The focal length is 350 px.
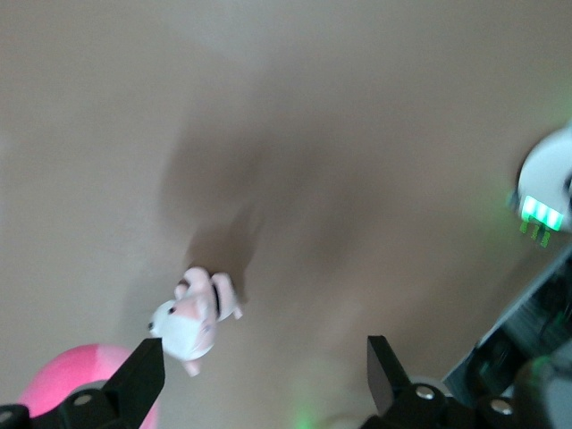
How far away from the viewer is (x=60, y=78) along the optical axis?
52.2 centimetres

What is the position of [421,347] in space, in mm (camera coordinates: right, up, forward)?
(336, -331, 867)

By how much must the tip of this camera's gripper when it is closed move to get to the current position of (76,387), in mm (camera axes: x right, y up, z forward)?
(-219, -127, 208)

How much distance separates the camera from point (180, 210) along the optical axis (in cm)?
64.3

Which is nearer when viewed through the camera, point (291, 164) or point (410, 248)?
point (291, 164)

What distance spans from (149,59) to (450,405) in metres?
0.571

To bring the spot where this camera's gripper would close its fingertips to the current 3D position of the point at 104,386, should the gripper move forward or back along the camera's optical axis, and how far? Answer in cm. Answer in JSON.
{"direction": "back", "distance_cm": 5.1}

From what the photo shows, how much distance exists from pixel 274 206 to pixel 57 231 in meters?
0.412

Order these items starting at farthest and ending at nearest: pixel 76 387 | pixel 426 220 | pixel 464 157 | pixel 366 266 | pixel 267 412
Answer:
pixel 267 412 > pixel 366 266 > pixel 426 220 > pixel 464 157 > pixel 76 387

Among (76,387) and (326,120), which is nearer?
(76,387)

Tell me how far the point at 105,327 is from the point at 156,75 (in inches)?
22.28

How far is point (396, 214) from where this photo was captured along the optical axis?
0.679 meters

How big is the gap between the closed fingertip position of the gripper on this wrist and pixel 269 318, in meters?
0.651

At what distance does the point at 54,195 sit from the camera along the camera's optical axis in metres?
0.612

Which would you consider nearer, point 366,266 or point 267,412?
point 366,266

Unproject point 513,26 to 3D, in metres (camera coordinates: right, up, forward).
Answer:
(0.348, 0.293, 0.529)

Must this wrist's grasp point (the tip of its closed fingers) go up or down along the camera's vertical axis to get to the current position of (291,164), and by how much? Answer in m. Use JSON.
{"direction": "up", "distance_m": 0.150}

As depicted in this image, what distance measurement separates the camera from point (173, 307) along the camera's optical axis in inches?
23.47

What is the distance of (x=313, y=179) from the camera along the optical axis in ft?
2.071

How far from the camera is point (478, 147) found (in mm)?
622

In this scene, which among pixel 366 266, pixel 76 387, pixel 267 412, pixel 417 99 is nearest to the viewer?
pixel 76 387

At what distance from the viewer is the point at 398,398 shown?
0.346ft

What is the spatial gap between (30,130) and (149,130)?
0.190m

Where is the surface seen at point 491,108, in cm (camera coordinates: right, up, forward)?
(34.9, 18.5, 58.9)

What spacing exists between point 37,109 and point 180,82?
23.2 centimetres

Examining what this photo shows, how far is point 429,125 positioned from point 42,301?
846mm

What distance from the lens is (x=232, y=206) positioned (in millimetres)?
646
